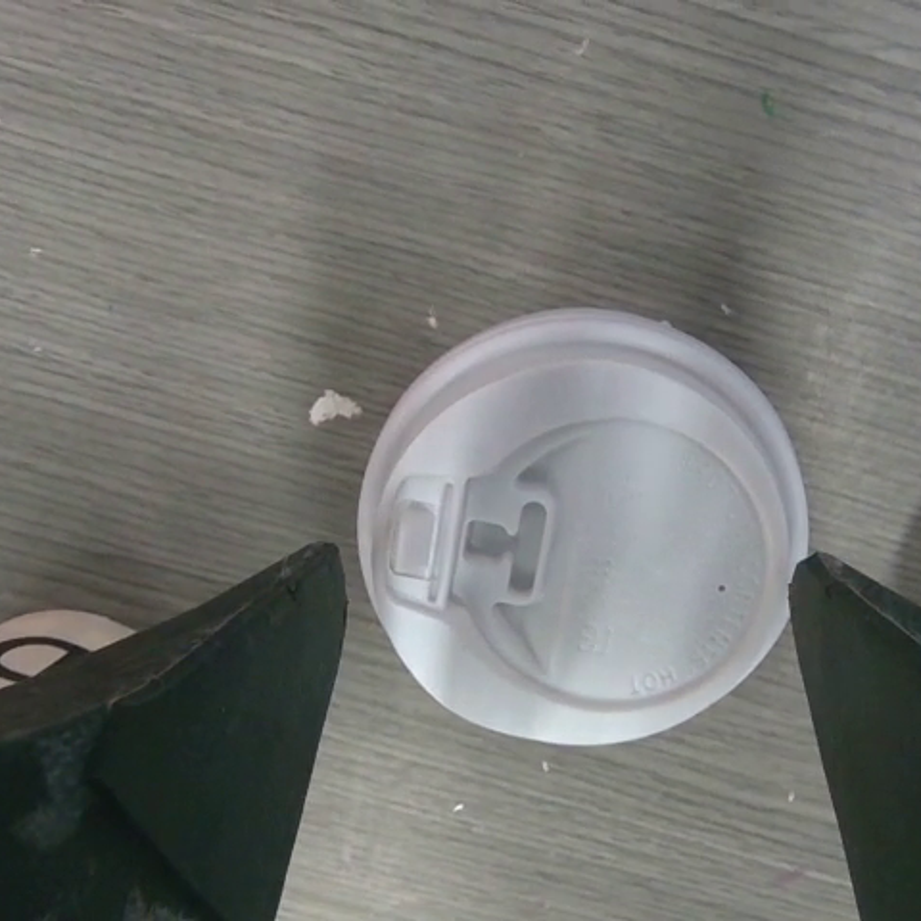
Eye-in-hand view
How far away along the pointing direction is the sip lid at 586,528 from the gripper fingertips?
1.0 centimeters

